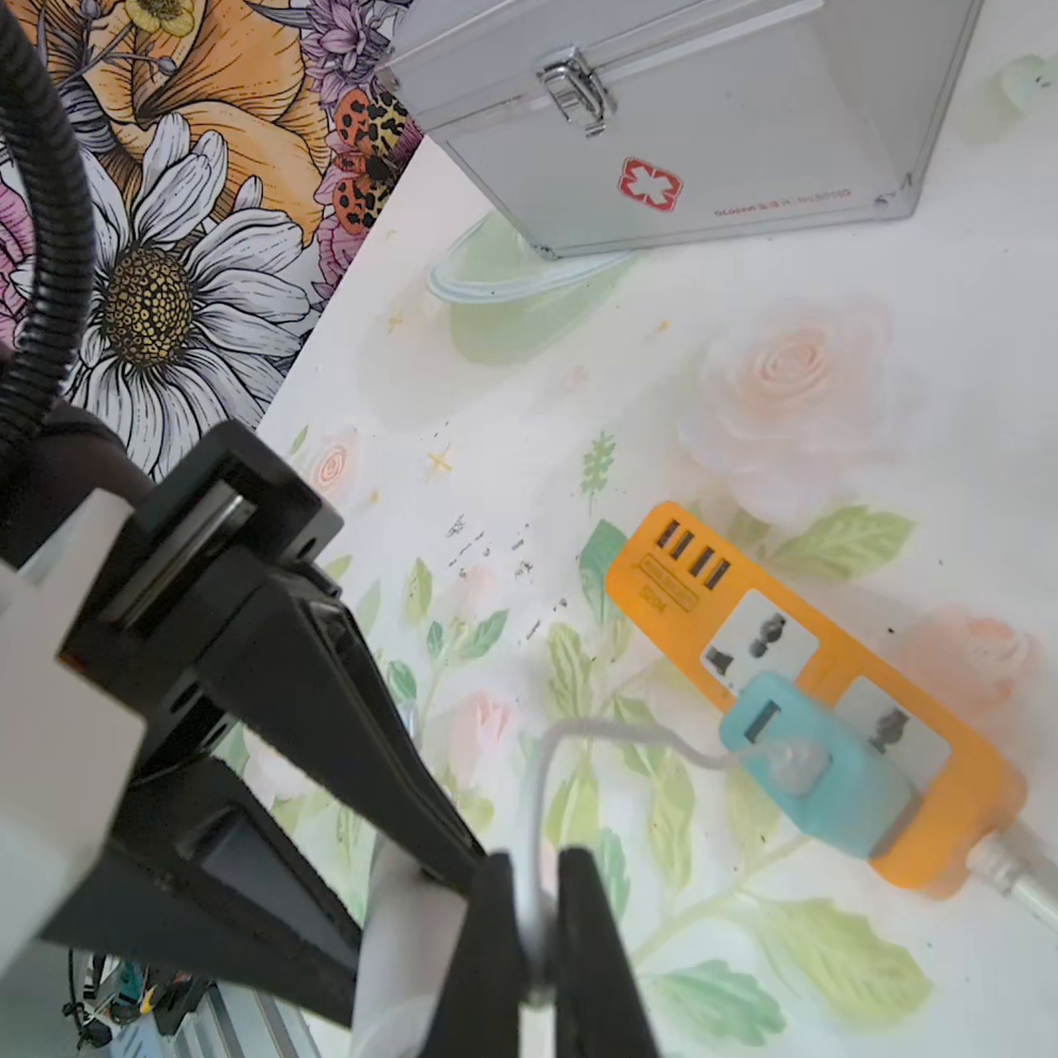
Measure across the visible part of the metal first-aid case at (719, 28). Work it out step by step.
Actual span ≈ 29.6 cm
Opposite edges: (399, 28), (970, 28)
Span in the image = 970 - 399 = 571 px
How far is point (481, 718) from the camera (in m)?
0.38
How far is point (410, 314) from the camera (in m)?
0.62
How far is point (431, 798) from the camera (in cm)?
15.4
